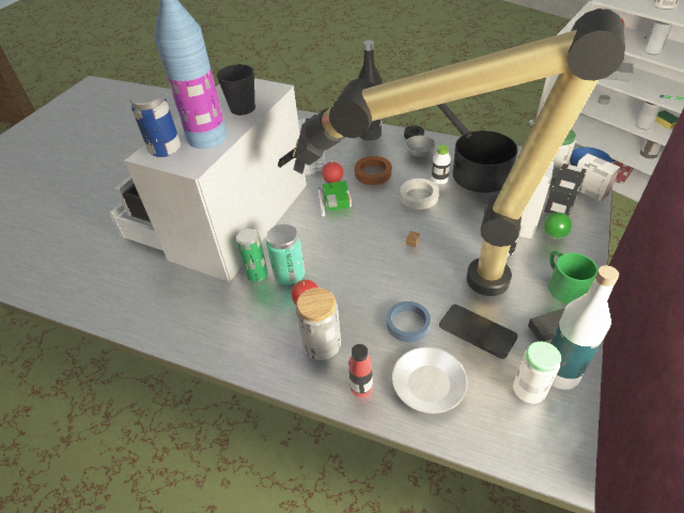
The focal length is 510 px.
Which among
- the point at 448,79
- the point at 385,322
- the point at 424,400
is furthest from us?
the point at 385,322

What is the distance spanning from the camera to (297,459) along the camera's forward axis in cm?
158.0

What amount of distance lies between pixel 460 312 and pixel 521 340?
139mm

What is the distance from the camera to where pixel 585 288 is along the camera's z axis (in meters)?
1.101

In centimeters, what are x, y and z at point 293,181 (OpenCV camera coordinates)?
(-13.5, -20.9, 140.6)

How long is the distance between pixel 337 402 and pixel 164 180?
0.581 metres

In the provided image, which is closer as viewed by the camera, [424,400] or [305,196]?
[424,400]

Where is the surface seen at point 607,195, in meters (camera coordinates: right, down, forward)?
(0.724, -0.167, 1.383)

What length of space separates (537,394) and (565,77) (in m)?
0.562

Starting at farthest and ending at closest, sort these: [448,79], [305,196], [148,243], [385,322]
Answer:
1. [305,196]
2. [148,243]
3. [385,322]
4. [448,79]

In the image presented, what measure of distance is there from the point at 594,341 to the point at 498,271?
0.294m

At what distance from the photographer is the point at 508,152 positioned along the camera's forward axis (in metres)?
1.460

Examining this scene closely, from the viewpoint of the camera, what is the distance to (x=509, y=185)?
974 millimetres

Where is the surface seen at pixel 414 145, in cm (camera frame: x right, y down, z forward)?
(22.5, -34.5, 158.5)

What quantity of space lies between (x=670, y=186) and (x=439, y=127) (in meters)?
1.673

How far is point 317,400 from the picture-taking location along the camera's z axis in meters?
1.009

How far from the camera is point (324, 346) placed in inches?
40.67

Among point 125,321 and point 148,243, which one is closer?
point 125,321

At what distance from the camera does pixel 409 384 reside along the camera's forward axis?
3.340ft

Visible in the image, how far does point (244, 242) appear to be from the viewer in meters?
1.141

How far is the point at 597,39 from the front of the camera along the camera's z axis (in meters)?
0.727

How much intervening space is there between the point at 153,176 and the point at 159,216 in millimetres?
125

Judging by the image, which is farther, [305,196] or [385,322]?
[305,196]
